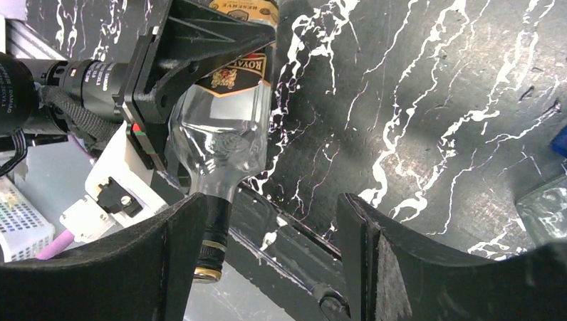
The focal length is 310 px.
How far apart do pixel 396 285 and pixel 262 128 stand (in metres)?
0.156

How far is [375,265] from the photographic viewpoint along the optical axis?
0.310ft

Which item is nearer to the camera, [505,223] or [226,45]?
[226,45]

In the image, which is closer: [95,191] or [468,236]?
[95,191]

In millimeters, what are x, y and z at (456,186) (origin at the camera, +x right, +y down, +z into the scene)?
(163, 25, 287)

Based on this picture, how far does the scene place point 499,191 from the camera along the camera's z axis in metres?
0.270

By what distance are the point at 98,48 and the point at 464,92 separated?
21.23 inches

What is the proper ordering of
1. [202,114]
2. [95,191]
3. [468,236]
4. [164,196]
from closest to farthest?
1. [95,191]
2. [202,114]
3. [468,236]
4. [164,196]

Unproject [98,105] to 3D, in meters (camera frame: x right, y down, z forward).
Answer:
(-0.131, -0.039, 0.220)

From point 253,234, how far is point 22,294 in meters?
0.384

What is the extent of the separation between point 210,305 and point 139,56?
42.7 cm

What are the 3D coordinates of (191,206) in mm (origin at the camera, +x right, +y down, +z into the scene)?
(-38, 19, 129)

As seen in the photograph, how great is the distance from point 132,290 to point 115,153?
0.140 meters

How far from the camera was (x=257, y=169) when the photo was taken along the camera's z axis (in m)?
0.218

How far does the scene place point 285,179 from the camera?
1.246 ft

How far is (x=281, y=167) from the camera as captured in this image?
380mm

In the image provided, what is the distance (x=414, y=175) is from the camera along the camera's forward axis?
30.3 cm

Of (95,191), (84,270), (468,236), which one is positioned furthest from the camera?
(468,236)

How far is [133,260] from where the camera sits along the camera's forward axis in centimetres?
8.0

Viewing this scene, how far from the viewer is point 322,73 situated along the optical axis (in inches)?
13.03

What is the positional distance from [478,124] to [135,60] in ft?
0.910

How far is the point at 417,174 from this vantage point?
30.2 cm

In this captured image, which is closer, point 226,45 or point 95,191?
point 95,191
